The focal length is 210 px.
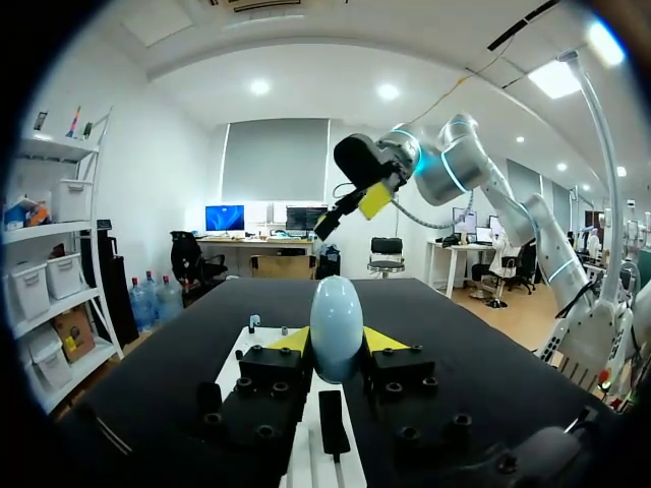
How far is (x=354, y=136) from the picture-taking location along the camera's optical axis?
0.29m

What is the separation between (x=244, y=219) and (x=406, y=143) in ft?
8.87

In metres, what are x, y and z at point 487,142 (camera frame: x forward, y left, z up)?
(2.599, -2.549, 1.769)

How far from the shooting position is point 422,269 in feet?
9.20

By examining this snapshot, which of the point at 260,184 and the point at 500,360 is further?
the point at 260,184

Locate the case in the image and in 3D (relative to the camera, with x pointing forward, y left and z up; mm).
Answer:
(337, 328), at (86, -1, -34)

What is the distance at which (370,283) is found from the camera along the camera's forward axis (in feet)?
2.29

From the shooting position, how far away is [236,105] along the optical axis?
6.939ft

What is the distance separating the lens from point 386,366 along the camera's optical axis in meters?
0.07

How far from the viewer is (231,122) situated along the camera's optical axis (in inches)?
101.18

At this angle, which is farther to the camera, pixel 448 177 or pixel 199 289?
pixel 199 289

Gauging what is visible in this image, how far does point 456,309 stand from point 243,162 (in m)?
3.09

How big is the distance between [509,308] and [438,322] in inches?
99.74

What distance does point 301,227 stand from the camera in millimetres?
2733

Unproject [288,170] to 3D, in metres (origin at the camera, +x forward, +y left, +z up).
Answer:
(2.745, 0.645, 1.065)

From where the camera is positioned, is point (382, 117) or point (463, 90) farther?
point (382, 117)

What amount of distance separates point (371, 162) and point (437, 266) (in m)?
2.76

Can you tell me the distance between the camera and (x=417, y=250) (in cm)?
280.9
